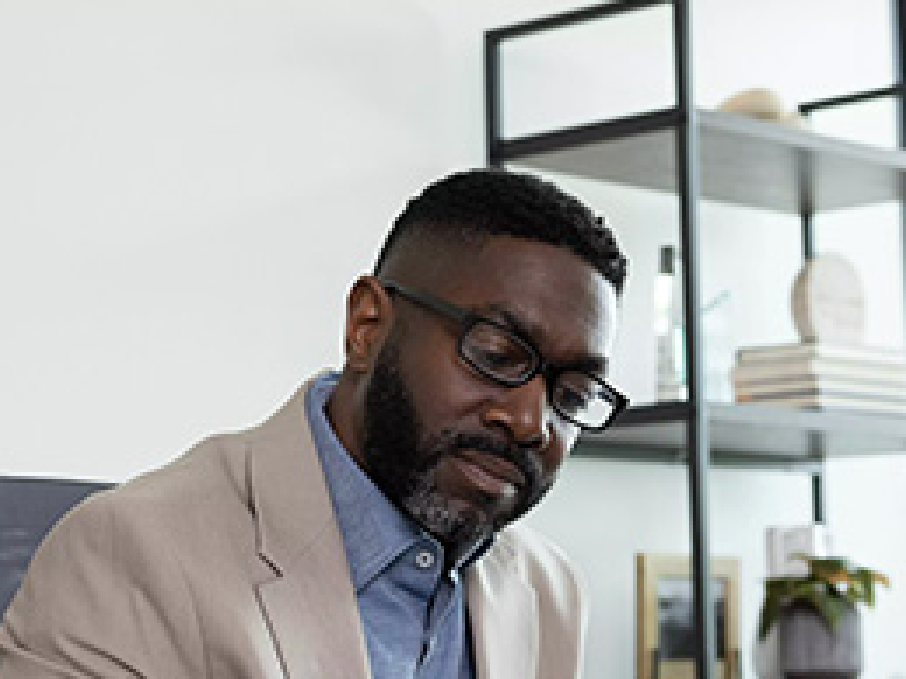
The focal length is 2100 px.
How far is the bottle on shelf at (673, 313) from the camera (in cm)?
320.1
